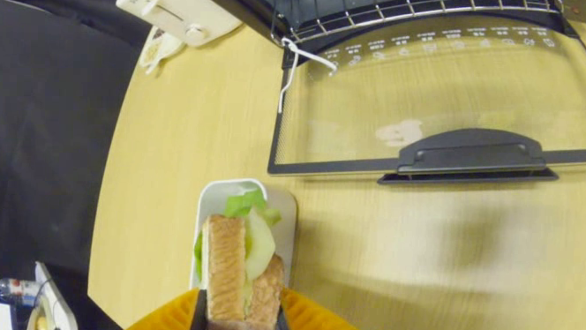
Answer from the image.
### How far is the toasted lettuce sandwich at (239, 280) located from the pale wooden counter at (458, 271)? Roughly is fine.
130 millimeters

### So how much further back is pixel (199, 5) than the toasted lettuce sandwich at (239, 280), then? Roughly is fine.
160 millimeters

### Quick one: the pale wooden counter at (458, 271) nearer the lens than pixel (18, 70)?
yes

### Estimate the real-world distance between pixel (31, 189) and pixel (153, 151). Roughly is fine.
563 millimeters

